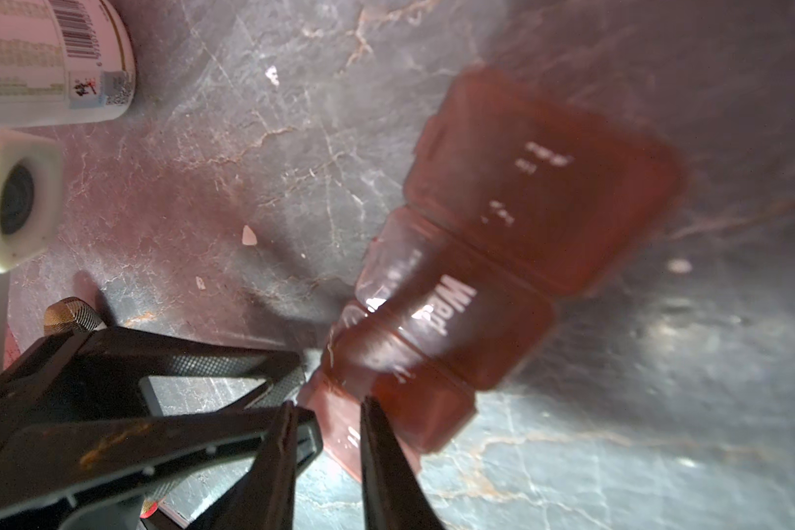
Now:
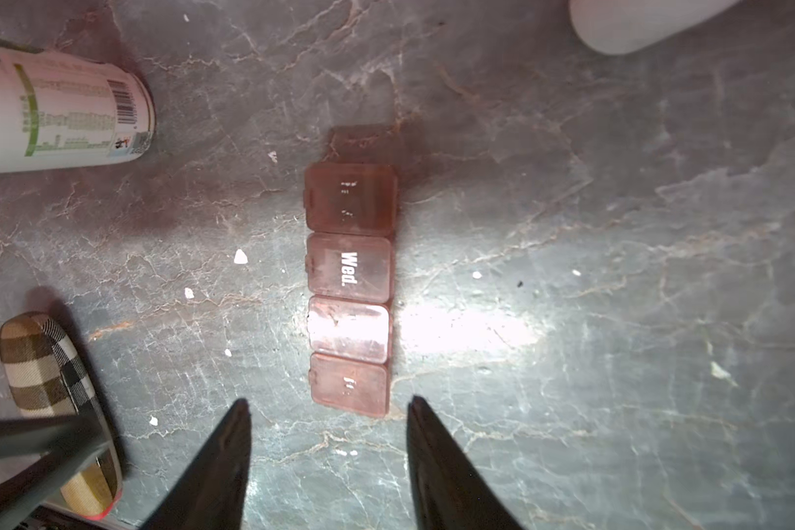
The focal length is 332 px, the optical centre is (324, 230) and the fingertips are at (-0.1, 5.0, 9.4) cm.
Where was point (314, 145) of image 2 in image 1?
[330, 41]
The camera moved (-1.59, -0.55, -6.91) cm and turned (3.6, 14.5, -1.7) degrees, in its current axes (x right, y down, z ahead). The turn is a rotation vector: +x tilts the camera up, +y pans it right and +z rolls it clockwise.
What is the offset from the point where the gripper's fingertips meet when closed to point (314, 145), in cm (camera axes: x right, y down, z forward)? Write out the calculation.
In image 1: (330, 41)
Lens distortion: small
Without the rotation = (330, 41) rotated by (-3.6, -14.5, 1.7) degrees = (251, 62)
Shift in y = 62 − 145 = -83 px
Pixels from centre = 62 − 230 = -168 px
Depth = (focal length × move down − pixels from centre × move ahead) / shift = (332 × (-0.55) − (-168) × (-6.91)) / (-83) = (-182.6 − 1160.88) / (-83) = -1343.48 / (-83) = 16.2 cm
Right of the camera ≈ -0.5 cm
Down from the camera ≈ -3.9 cm
From the fingertips = (right, down, depth) − fingertips = (-0.5, -3.9, 16.2) − (-0.1, 5.0, 9.4) = (-0.4, -8.9, 6.8) cm
Would closing now pinch that exact spot? no
